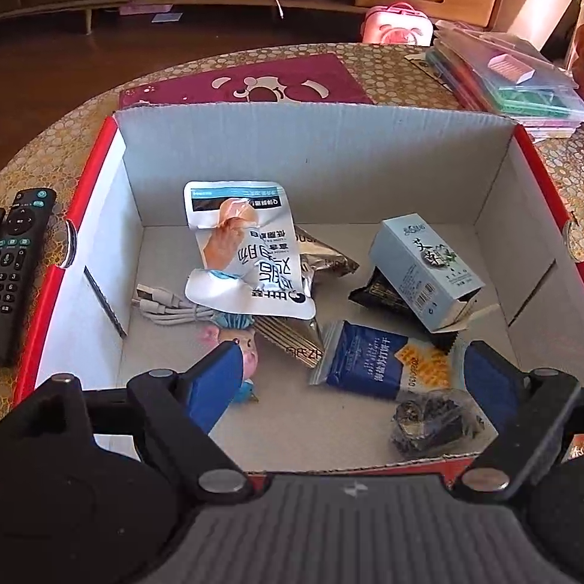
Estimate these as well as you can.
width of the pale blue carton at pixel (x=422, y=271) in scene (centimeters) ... 4.3
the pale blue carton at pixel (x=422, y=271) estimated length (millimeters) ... 74
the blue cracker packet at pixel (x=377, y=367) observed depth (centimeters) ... 26.6
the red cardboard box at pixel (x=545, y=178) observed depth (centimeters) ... 26.2
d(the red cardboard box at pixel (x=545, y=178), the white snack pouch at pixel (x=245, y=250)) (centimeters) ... 18.8
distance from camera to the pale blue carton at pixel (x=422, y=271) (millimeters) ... 259
